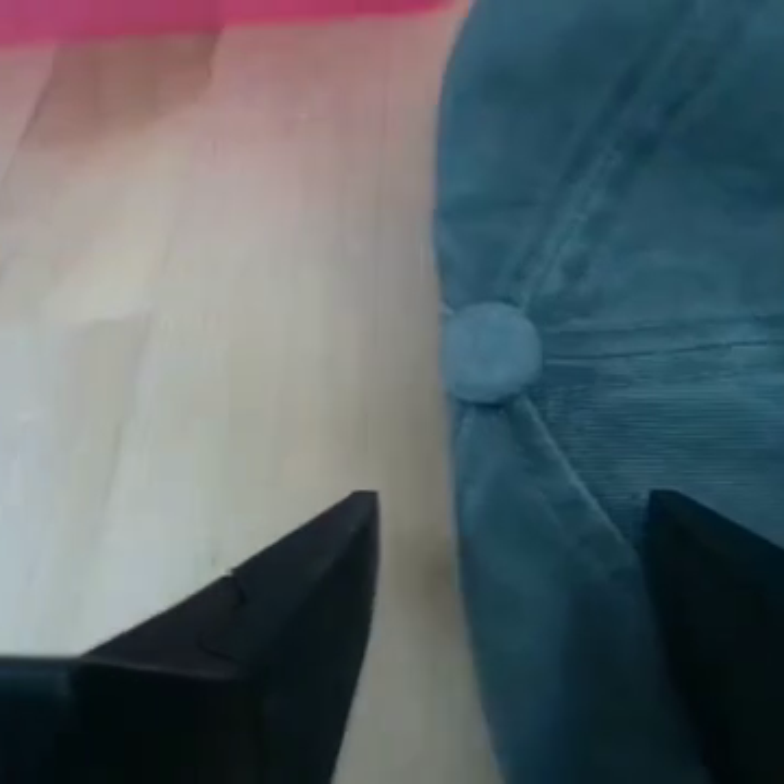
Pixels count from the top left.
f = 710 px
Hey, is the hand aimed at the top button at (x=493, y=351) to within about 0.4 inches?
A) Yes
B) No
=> B
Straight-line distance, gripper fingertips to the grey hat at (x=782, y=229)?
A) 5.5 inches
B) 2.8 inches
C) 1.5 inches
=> B
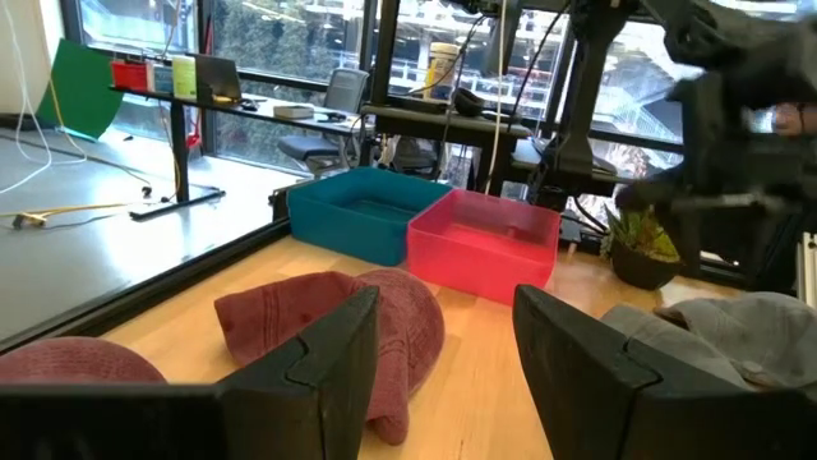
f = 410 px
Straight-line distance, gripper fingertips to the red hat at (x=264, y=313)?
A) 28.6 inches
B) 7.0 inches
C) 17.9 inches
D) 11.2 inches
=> D
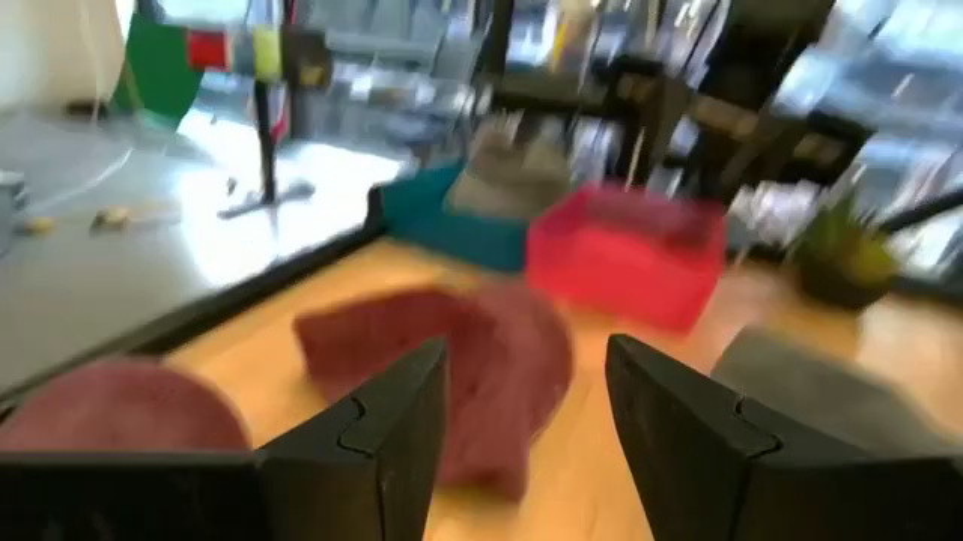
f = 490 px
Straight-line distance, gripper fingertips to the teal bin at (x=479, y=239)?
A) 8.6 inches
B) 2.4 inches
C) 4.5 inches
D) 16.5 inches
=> D
